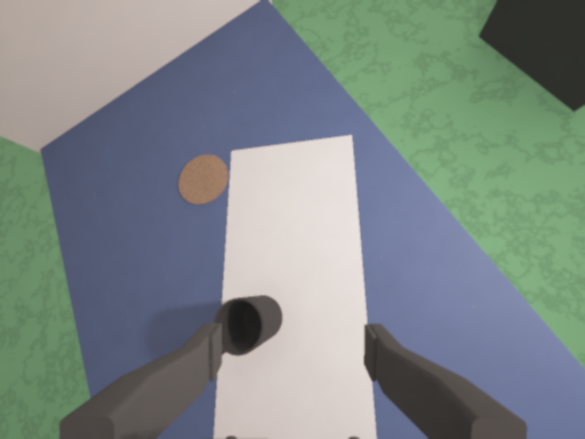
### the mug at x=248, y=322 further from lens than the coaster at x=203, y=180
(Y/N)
N

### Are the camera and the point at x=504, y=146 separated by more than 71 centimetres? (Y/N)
Y

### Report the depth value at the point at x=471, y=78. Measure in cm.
127.3 centimetres

